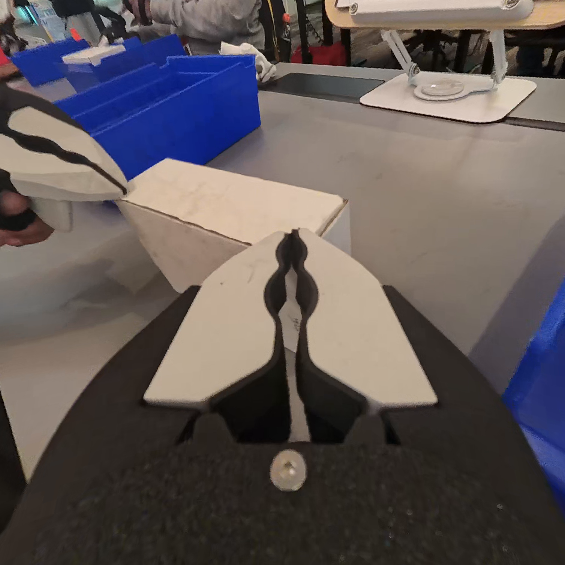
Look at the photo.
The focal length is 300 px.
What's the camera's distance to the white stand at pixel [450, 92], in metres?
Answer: 0.439 meters
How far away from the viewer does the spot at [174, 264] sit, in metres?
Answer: 0.222 meters
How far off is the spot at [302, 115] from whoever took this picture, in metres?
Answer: 0.506 meters
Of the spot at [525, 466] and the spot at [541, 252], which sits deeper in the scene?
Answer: the spot at [541, 252]
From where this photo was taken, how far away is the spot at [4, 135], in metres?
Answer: 0.188 meters
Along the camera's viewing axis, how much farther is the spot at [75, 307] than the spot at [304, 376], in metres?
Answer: 0.220 meters
